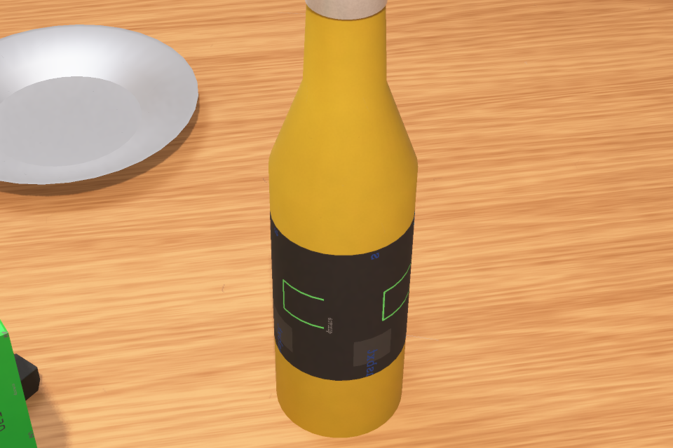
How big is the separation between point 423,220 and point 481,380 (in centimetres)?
11.8

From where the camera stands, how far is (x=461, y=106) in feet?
2.439

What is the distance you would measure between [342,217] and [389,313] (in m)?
0.065

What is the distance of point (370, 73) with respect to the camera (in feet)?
1.431

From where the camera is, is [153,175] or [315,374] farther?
[153,175]

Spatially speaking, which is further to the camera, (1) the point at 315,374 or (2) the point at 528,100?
(2) the point at 528,100

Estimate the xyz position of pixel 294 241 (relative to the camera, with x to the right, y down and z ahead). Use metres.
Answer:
(-0.017, 0.007, 0.477)

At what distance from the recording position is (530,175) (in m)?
0.693

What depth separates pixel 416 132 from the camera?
722 millimetres

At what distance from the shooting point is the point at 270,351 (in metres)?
0.588

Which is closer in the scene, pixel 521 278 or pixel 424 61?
pixel 521 278

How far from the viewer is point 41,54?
2.491 ft

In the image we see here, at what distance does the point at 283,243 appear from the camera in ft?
1.587

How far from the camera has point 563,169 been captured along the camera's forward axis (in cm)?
69.8

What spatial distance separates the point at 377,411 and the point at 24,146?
28.7 cm

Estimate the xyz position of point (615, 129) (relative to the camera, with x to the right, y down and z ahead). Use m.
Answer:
(0.169, -0.058, 0.727)

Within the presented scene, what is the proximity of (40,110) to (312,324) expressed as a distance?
0.304 metres

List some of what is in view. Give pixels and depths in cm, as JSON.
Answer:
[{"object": "plate", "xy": [87, 101], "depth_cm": 73.6}]
